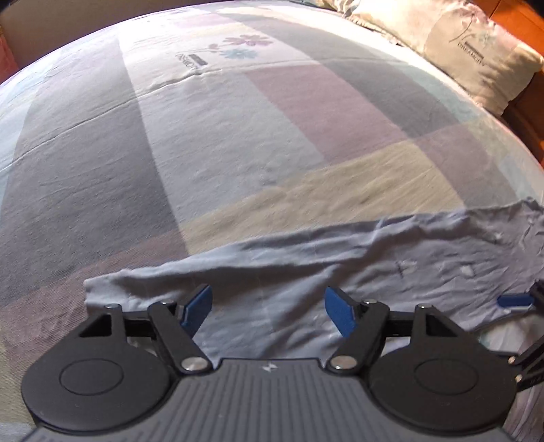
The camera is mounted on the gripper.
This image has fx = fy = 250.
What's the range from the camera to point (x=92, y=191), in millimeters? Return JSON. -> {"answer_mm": 188}
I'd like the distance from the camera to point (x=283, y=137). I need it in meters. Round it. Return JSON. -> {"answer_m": 0.24}
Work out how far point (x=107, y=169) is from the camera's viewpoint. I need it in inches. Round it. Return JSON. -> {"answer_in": 8}
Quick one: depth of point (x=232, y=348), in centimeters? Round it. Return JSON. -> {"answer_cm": 15}
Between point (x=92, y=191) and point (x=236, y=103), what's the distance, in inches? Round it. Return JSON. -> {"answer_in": 7}
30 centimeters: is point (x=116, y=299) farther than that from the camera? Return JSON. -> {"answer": false}
